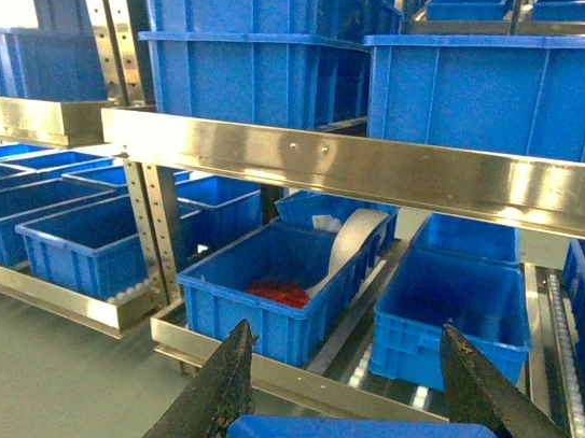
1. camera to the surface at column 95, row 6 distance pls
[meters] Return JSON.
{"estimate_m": 0.966}
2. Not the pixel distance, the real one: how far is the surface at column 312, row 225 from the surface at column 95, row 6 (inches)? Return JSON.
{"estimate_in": 32.5}
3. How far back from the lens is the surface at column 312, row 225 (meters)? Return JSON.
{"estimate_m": 1.432}
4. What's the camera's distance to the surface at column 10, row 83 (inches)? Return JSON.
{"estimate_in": 41.0}
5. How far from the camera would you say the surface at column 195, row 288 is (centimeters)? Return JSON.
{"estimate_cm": 102.9}
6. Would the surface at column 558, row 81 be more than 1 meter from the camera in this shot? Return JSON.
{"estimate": false}
